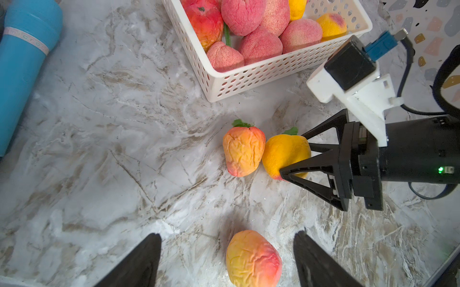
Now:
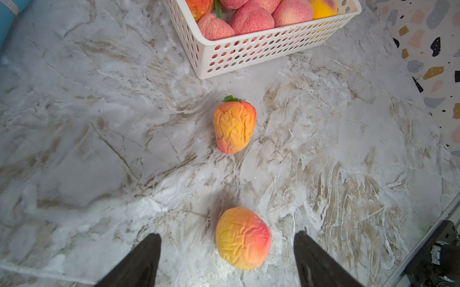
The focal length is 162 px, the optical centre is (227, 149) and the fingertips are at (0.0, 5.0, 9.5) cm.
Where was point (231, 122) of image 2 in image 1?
[240, 148]
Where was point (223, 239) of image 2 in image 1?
[233, 265]
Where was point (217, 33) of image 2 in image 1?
[227, 61]
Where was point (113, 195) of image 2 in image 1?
[129, 218]
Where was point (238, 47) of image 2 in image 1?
[247, 74]
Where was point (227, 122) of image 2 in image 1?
[236, 149]
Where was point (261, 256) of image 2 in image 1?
[272, 285]
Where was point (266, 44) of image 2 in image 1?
[275, 67]
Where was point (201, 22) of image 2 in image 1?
[211, 51]
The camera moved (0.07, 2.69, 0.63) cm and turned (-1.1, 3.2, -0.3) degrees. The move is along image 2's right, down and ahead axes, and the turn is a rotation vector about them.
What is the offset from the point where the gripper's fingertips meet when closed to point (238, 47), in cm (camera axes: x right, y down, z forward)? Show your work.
In image 1: (247, 74)
Lens distortion: small, but non-square pixels can throw off triangulation
Depth ~ 22.3 cm
Right of the camera ~ 1.6 cm
Down from the camera ~ -13.1 cm
Offset = (right, down, depth) - fingertips = (1.6, -13.1, 22.3) - (0.0, 5.0, 9.5) = (1.6, -18.1, 12.8) cm
If I closed now, would that point be between the fingertips? no
